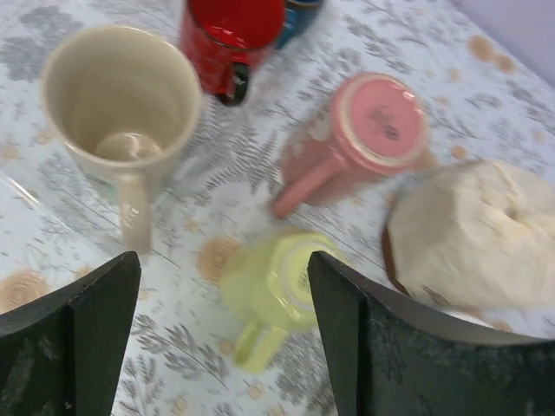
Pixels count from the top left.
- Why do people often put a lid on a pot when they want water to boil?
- A lid keeps heat in, so the water boils sooner.
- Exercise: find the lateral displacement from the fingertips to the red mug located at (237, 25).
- 1.2 cm right
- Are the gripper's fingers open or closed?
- Open.
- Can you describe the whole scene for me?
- Several mugs in different colours, including cream, red, pink and pale green, sit on a surface with a floral pattern. A crumpled whitish object is on the right side. Two dark gripper fingers reach in from the bottom of the view.
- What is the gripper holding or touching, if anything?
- Nothing that can be seen.
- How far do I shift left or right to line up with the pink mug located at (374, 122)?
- 11.5 cm right
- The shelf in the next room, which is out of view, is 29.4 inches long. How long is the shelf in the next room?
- The shelf in the next room is 29.4 inches long.
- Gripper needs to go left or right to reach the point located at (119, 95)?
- left
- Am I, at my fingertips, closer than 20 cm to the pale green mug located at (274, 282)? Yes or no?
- yes
